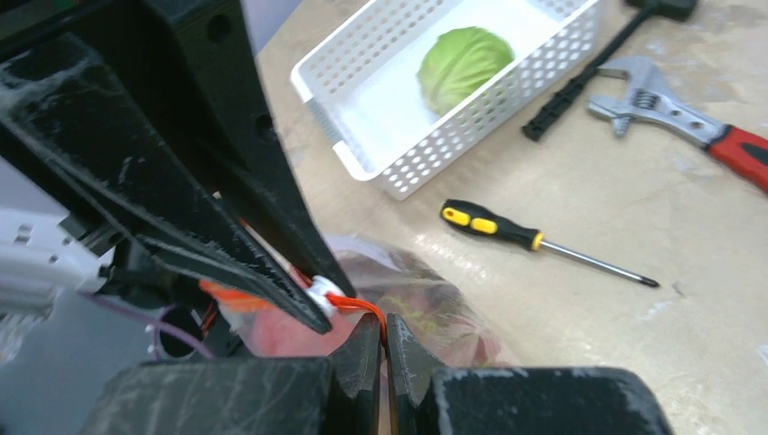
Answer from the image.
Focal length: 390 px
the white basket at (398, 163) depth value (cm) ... 38.3
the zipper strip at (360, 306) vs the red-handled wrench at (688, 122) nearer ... zipper strip
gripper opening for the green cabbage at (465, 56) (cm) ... 9.0
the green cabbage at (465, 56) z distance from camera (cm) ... 37.8
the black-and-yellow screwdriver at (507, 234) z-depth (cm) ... 37.1
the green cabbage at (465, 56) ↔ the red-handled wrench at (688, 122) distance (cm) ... 21.0
